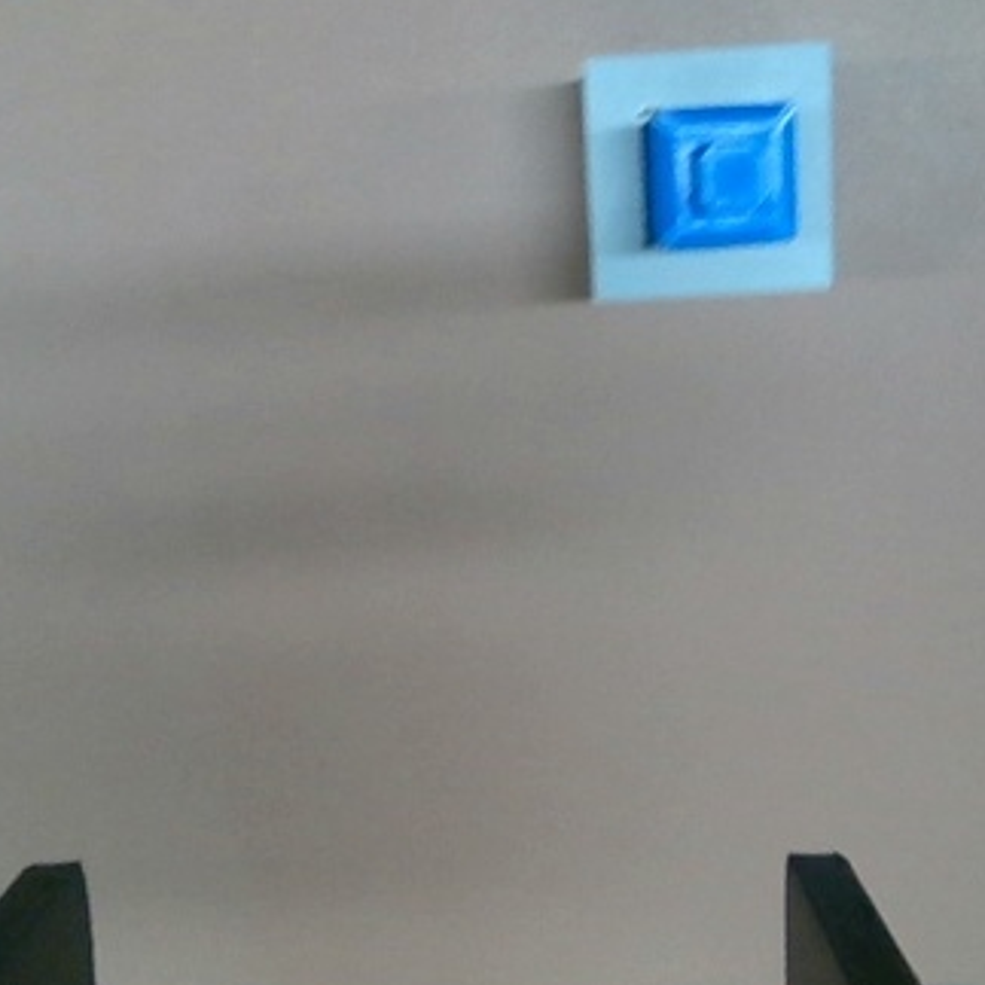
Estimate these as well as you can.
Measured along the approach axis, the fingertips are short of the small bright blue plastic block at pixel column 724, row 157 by 0.29 m.
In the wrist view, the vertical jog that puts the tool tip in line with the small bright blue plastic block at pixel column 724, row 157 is 0.12 m up.
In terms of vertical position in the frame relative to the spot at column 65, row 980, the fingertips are further up.
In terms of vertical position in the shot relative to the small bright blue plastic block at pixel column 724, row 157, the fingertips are further down.
